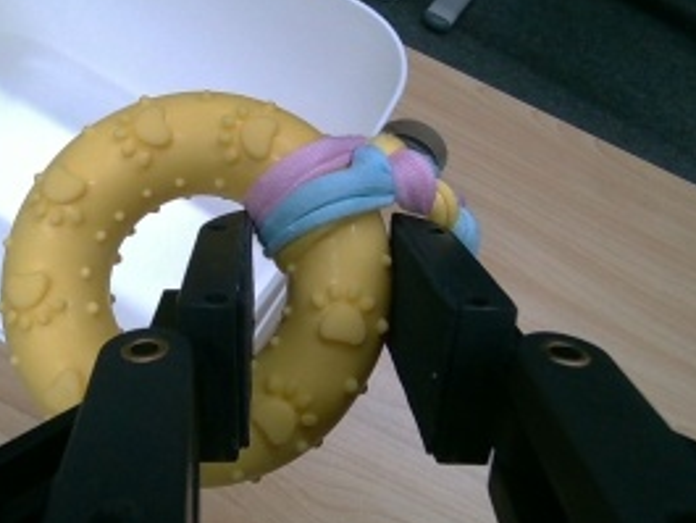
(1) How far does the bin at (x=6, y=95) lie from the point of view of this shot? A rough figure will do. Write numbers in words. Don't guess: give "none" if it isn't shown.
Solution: Thirty-three centimetres
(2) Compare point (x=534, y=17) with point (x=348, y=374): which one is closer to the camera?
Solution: Point (x=348, y=374)
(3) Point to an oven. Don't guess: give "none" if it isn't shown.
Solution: none
